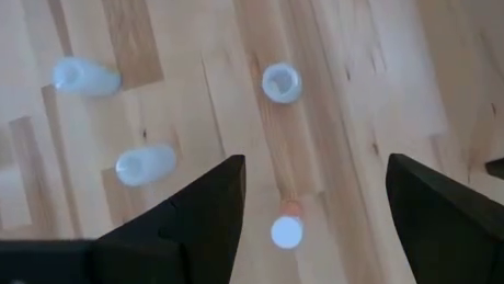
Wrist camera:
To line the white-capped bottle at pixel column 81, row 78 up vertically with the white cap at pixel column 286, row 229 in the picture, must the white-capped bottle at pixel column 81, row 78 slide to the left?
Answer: No
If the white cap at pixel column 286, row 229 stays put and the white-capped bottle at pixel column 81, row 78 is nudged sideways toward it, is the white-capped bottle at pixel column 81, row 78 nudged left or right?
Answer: Right
